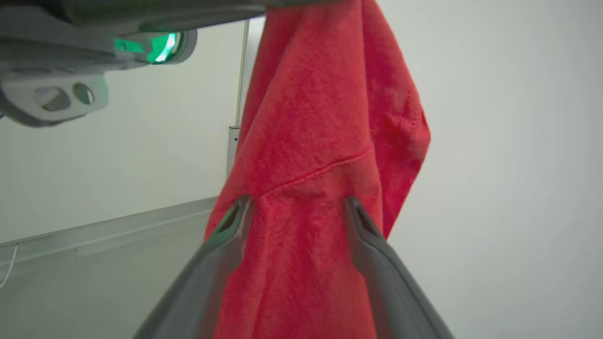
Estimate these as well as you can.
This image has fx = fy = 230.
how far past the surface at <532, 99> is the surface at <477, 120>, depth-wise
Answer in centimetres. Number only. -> 7.1
